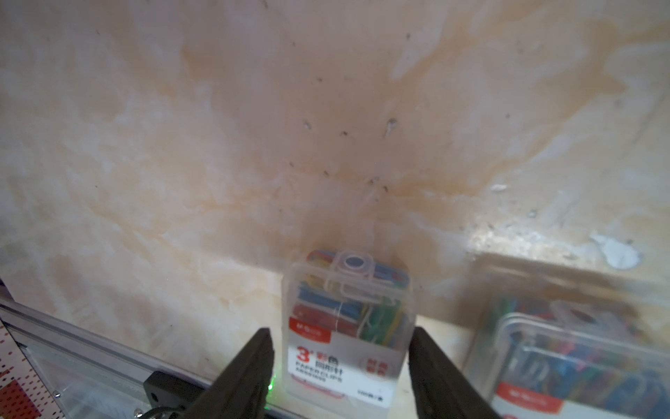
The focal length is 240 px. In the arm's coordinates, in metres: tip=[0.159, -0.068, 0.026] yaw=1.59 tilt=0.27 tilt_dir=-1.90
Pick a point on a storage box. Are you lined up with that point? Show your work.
Storage box: at (350, 313)
Going straight down, the gripper lands at: (338, 340)
Offset right in the image ≈ 0.004 m
Offset up in the image ≈ 0.018 m
Image right, in the arm's axes = (cos(yaw), sin(yaw)) = (cos(1.59), sin(1.59)) = (-0.019, 1.000)
Image up, in the arm's axes = (-sin(yaw), cos(yaw)) = (-1.000, -0.019)
Move = offset right × image right + offset up × image up = 0.004 × (-0.019, 1.000) + 0.018 × (-1.000, -0.019) = (-0.018, 0.004) m
Goal = tip + move = (0.159, -0.068) + (-0.018, 0.004) = (0.141, -0.064) m
Length of the move = √((-0.018)² + 0.004²) = 0.018 m
Lined up (within 0.02 m)? 0.018 < 0.02, so yes
